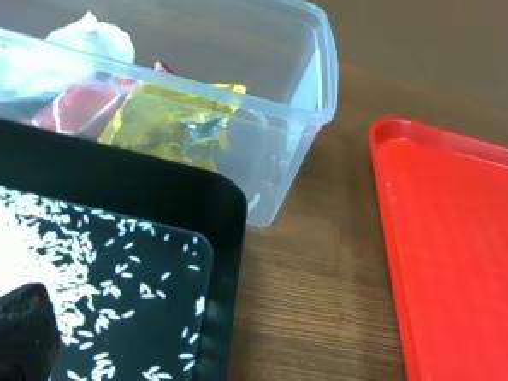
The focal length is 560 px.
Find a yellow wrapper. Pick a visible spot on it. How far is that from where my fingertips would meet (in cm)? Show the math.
Where the fingertips would meet: pixel (324, 313), depth ~ 9.5 cm
Yellow wrapper: pixel (170, 123), depth ~ 30.2 cm
Forward = object depth - fingertip depth = 30.2 - 9.5 = 20.7 cm
Right of the fingertips ~ -8.6 cm
Down from the fingertips ~ -3.0 cm
Distance = sqrt(forward**2 + right**2 + down**2) = sqrt(20.7**2 + (-8.6)**2 + (-3.0)**2) = 22.6 cm
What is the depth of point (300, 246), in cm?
35.8
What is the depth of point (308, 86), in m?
0.393
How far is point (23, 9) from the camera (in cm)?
43.8
